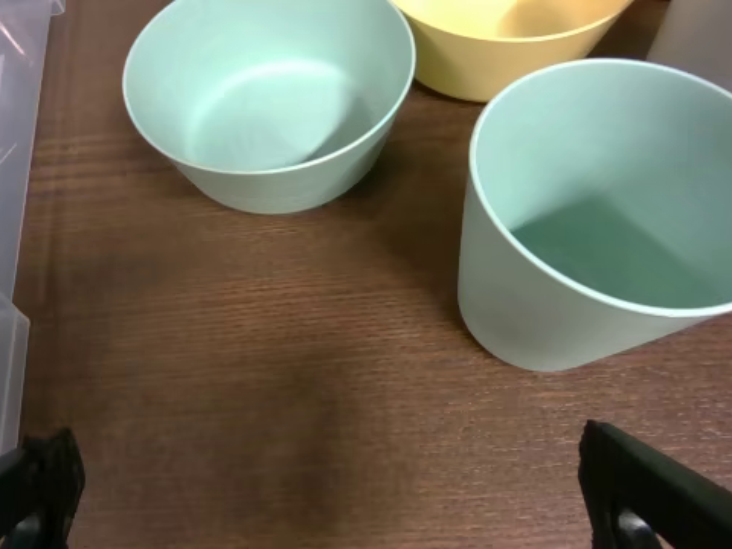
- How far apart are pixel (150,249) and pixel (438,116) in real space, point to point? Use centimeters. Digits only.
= 15.0
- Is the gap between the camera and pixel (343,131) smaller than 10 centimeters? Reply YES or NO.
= NO
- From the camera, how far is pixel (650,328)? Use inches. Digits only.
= 4.7
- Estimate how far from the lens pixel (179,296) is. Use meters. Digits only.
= 0.201
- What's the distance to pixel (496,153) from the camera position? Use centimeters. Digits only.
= 15.0
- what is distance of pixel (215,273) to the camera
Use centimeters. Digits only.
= 20.6
